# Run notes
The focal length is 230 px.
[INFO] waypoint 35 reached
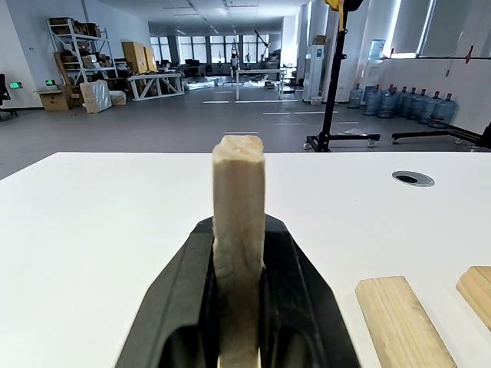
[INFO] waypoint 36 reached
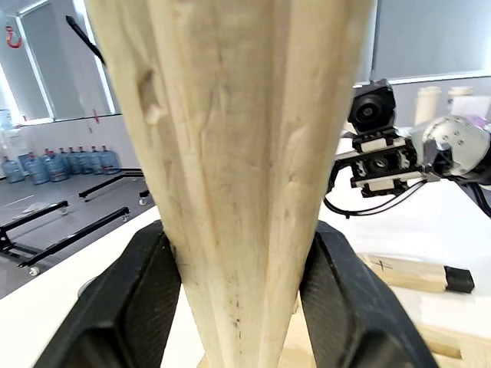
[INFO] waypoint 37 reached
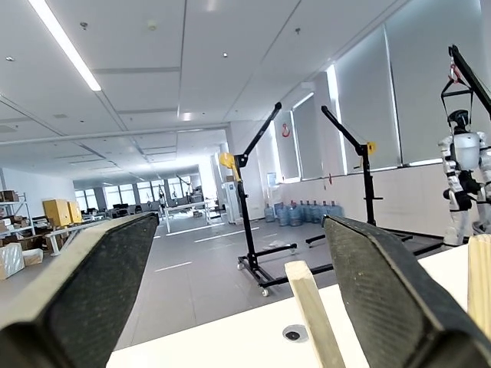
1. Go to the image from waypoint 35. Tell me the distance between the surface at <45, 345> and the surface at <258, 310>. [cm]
18.4
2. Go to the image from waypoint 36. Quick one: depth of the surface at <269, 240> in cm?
6.8
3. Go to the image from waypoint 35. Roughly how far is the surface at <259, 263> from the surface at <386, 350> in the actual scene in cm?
13.3
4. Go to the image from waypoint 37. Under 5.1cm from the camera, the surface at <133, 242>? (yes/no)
no
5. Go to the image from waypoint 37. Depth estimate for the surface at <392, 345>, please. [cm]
6.1
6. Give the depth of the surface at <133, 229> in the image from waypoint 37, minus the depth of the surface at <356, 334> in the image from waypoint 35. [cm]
-8.2
